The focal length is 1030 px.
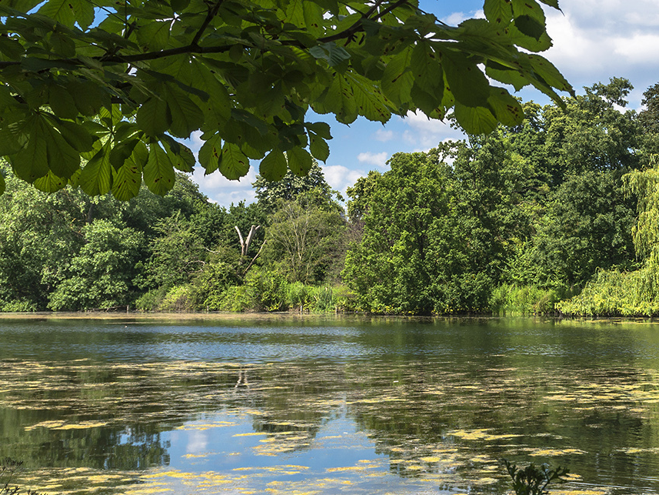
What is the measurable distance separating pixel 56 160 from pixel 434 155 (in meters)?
66.4

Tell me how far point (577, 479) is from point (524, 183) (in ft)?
202

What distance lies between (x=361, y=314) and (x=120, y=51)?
58909 mm

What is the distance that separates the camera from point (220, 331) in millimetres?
42958

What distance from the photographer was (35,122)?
241 cm

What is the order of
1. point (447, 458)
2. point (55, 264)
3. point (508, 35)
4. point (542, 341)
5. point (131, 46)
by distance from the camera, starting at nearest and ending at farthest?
point (508, 35) → point (131, 46) → point (447, 458) → point (542, 341) → point (55, 264)

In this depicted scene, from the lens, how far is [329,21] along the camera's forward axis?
3.09 meters

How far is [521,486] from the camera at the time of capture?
124 inches

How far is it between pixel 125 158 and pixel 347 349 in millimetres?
27674

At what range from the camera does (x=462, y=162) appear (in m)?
68.5

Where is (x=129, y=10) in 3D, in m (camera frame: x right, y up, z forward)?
(-0.46, 0.56, 2.53)

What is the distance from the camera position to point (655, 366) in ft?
72.8

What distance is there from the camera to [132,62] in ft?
8.02

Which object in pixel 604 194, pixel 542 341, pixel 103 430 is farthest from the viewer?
pixel 604 194

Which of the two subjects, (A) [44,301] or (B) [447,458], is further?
(A) [44,301]

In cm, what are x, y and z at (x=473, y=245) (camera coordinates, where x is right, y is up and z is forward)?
(857, 4, 6189)

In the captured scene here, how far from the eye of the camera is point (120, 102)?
2.51m

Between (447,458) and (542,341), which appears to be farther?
(542,341)

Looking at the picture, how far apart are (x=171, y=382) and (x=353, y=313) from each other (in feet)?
139

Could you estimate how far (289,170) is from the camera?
315cm

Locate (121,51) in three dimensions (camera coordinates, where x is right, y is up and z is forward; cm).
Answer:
(-47, 46, 251)

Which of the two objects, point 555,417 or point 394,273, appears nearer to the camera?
point 555,417

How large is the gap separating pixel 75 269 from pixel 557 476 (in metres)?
69.7
